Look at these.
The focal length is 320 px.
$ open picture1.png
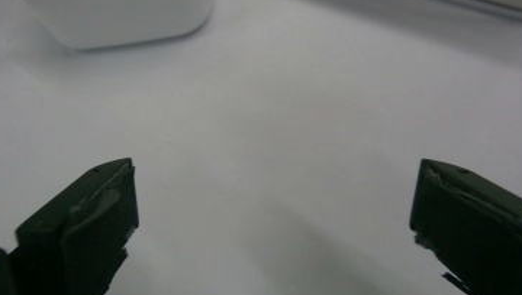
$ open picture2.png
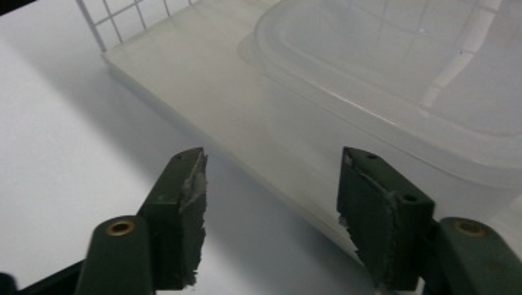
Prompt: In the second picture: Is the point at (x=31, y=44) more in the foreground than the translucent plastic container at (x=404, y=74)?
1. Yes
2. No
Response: 2.

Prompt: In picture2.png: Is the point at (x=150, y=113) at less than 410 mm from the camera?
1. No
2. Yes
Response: 2.

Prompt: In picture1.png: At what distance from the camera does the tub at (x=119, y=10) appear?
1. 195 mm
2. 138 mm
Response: 1.

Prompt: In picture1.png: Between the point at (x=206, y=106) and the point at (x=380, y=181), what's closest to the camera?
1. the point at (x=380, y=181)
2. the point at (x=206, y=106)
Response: 1.

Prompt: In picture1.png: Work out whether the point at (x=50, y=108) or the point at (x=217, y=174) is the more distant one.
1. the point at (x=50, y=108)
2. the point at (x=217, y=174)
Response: 1.

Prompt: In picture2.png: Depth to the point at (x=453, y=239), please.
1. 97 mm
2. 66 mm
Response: 2.

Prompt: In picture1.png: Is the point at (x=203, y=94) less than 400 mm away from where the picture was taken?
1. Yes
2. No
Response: 1.

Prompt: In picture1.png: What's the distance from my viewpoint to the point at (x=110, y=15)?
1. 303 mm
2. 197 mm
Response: 2.

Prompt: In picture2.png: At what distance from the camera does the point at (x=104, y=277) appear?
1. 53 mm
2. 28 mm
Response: 1.

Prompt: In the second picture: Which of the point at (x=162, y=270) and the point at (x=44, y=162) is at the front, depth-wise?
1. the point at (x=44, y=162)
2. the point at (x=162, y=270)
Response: 2.

